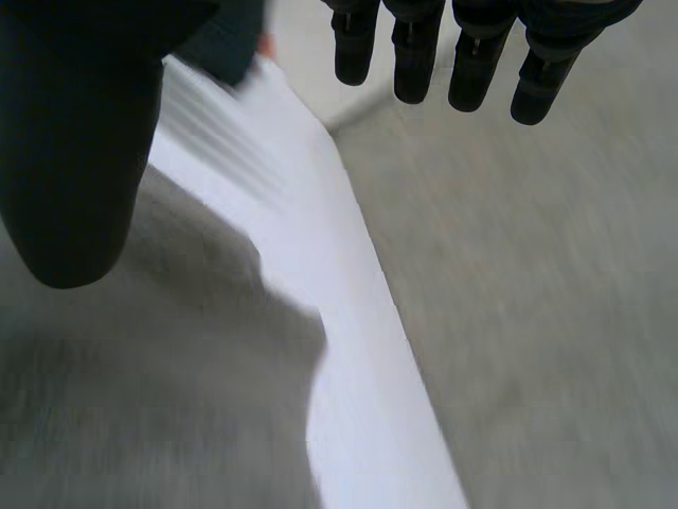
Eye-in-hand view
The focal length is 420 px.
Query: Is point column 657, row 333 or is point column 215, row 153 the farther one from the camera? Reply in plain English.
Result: point column 657, row 333
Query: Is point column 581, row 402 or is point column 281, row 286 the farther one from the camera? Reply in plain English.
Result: point column 581, row 402
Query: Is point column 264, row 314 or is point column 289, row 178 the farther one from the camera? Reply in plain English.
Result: point column 289, row 178
